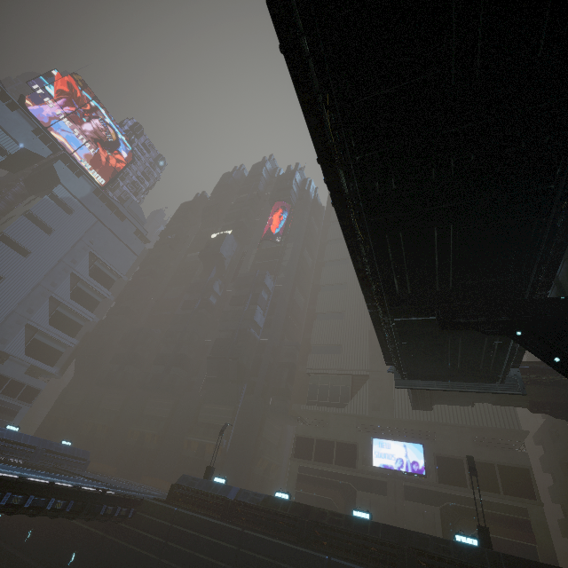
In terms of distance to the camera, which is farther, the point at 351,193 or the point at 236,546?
the point at 236,546

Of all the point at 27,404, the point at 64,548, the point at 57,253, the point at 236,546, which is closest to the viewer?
the point at 236,546

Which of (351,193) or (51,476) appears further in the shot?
(51,476)

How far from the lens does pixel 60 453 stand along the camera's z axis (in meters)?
30.7

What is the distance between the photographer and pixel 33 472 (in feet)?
61.3

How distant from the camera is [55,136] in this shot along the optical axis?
185ft

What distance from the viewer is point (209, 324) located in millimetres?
55656

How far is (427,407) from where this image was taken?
2411 cm

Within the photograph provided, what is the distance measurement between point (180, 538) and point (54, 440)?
48758 millimetres

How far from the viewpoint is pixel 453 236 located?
7602mm

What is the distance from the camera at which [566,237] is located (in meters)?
7.80

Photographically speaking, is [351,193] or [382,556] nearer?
[351,193]

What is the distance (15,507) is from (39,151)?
61.7m

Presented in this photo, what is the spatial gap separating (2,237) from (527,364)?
7154cm

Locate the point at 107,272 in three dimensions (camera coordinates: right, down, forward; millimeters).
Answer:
(-39739, -2502, 64062)

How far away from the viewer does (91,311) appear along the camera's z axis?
60156 mm

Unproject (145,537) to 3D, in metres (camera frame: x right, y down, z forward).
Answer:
(-10.39, 18.96, 21.25)

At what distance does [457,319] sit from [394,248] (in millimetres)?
3345

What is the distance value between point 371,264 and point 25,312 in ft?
207

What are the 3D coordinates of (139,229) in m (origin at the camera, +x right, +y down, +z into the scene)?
(-36.28, -13.73, 71.44)

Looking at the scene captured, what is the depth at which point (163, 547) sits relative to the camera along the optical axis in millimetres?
20453

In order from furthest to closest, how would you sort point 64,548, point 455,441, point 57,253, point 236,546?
point 57,253, point 455,441, point 64,548, point 236,546

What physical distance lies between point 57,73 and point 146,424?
234ft
